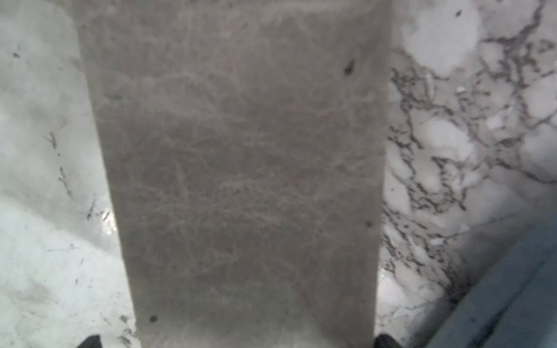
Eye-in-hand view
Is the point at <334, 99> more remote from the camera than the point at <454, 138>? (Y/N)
N
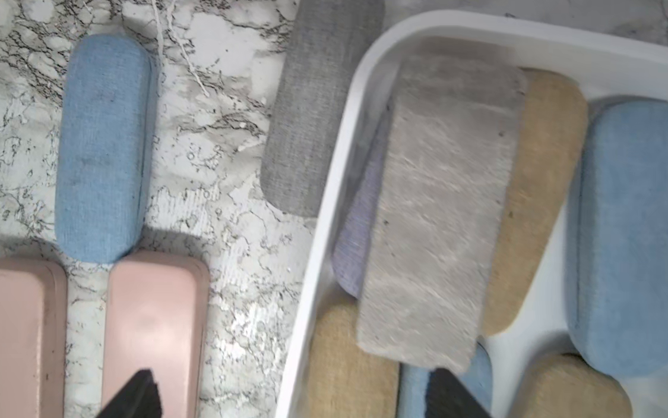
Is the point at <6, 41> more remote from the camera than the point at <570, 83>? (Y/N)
Y
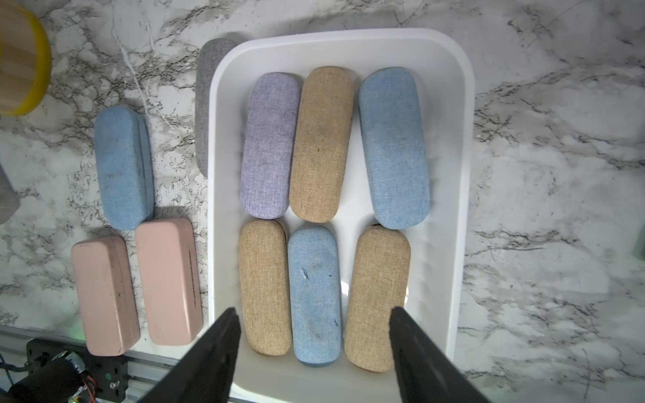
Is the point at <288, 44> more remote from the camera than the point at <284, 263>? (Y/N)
N
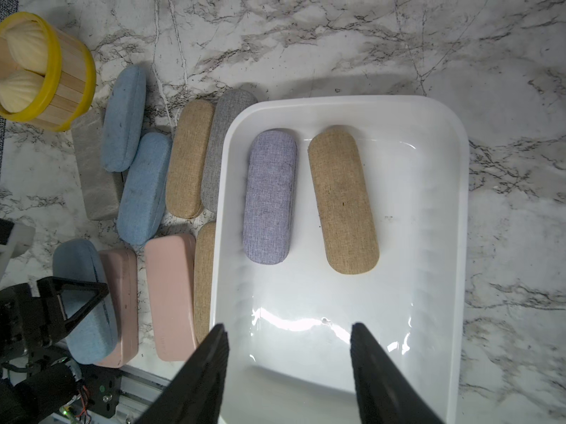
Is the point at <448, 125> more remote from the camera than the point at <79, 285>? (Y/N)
N
